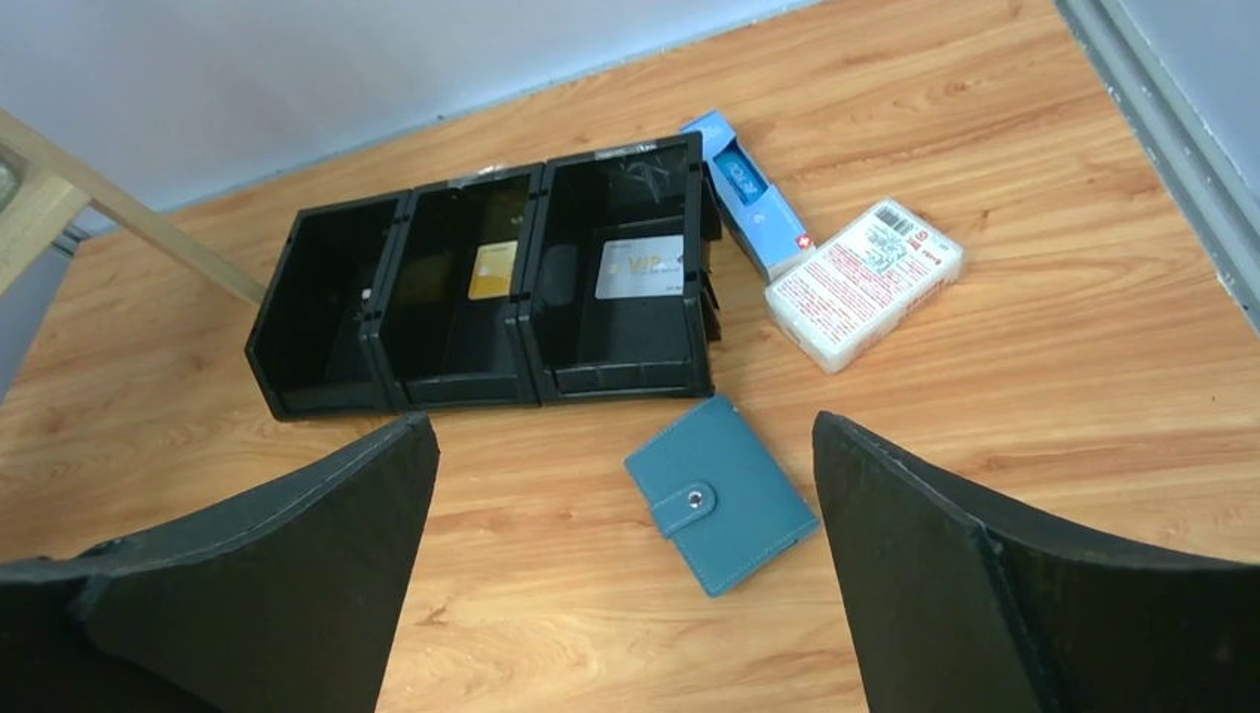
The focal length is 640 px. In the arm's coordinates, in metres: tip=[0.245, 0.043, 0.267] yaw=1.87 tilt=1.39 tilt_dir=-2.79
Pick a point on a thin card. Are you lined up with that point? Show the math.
Thin card: pixel (641, 266)
Where the gripper would land if lowered straight down: (758, 593)
Error right in the image: about -0.065 m
Error up in the image: about 0.244 m
Image right, in the arm's axes = (cos(yaw), sin(yaw)) = (cos(1.87), sin(1.87)) = (-0.295, 0.956)
Image up, in the arm's axes = (-sin(yaw), cos(yaw)) = (-0.956, -0.295)
Move = error right * image right + error up * image up = -0.065 * (-0.295, 0.956) + 0.244 * (-0.956, -0.295) = (-0.214, -0.134) m
Target = tip + move = (0.245, 0.043) + (-0.214, -0.134) = (0.031, -0.091) m
Distance to move = sqrt((-0.214)^2 + (-0.134)^2) = 0.252 m
Lined up (within 0.02 m)? 0.252 >= 0.02, so no
